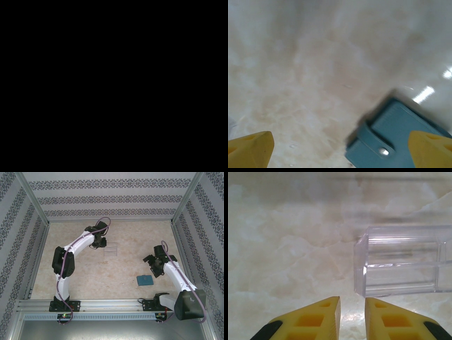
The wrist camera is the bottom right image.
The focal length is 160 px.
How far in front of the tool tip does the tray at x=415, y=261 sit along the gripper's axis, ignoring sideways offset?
9.9 centimeters.
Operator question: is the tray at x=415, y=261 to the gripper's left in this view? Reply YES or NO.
NO.
